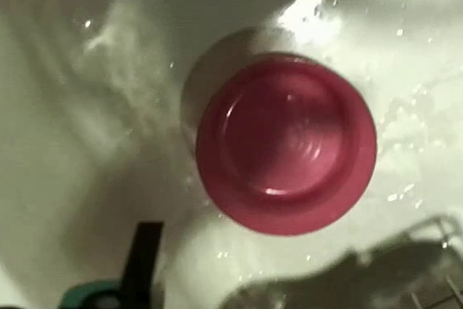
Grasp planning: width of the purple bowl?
Measured across, the purple bowl comes to 0.123 m.
